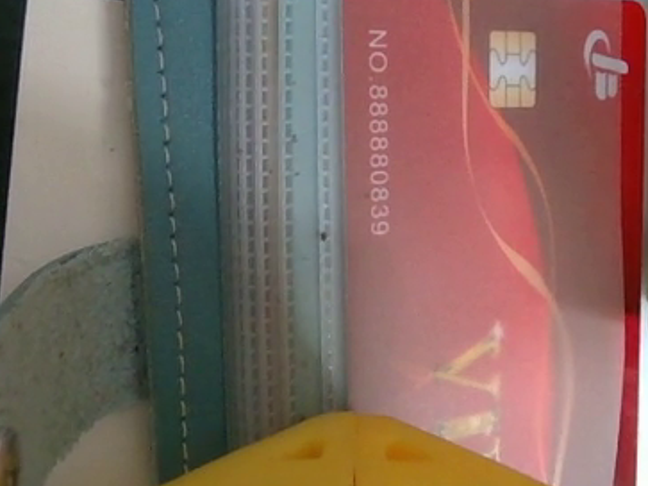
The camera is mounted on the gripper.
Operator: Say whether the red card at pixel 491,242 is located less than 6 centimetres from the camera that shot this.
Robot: No.
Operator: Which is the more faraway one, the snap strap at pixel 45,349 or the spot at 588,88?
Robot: spot at 588,88
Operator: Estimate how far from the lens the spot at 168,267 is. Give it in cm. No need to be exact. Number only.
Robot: 9
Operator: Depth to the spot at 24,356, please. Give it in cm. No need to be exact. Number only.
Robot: 7
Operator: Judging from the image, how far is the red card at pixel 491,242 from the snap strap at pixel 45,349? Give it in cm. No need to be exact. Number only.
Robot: 6
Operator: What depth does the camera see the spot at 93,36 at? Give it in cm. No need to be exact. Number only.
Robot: 9
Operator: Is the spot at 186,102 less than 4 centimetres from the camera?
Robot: No.
